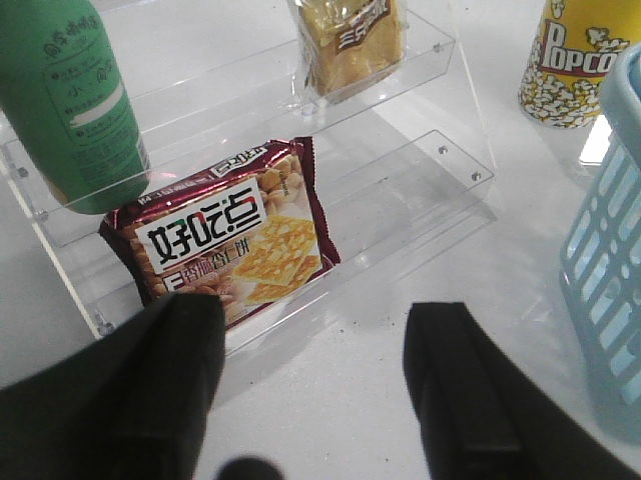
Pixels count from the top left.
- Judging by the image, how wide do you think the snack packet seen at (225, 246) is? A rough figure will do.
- about 137 millimeters
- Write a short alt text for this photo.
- Packaged snacks on a clear stepped rack beside a blue basket, with black gripper fingers in front.
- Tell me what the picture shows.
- A gripper's black fingers point toward a white surface holding a clear plastic rack with a maroon snack packet, a golden packet and a green cylindrical container, with a yellow popcorn container and part of a blue basket on the right.
